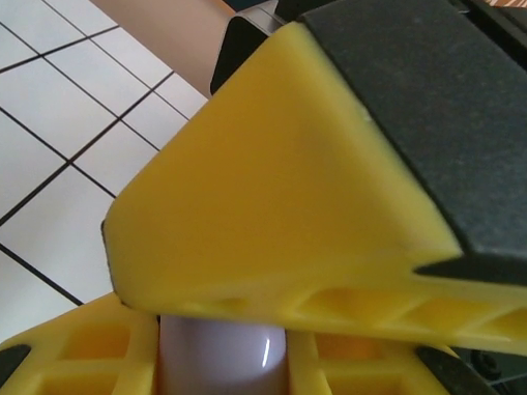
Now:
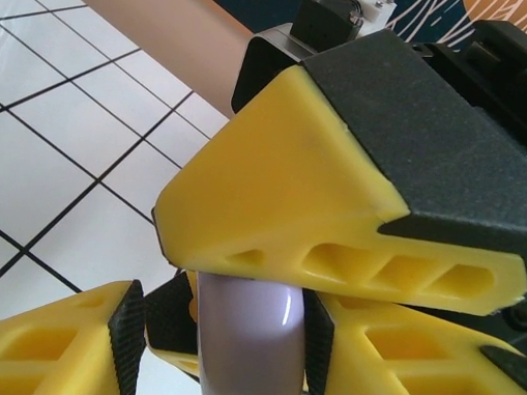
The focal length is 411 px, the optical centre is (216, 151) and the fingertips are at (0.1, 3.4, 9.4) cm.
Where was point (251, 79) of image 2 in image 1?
[230, 61]
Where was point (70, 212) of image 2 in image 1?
[39, 194]
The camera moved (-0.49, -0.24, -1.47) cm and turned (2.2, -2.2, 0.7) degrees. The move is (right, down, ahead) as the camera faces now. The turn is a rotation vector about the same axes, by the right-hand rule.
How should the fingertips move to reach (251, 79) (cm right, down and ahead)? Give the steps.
Same point in image 1: (230, 61)
Lens distortion: small
Corrected for the turn = (230, 61) rotated by (-2.2, 2.2, -0.7) degrees = (245, 77)
Shift in x = 245 - 251 = -6 px, too small to triangulate
Depth ≈ 17.4 cm
Right of the camera = (x - centre x) * depth / focal length = (251 - 216) * 17.4 / 411 = 1.5 cm
Down from the camera = (y - centre y) * depth / focal length = (79 - 151) * 17.4 / 411 = -3.0 cm
From the fingertips = (right, down, depth) - fingertips = (1.5, -3.0, 17.4) - (0.1, 3.4, 9.4) = (1.4, -6.4, 8.0) cm
Would the fingertips close on that exact spot? no
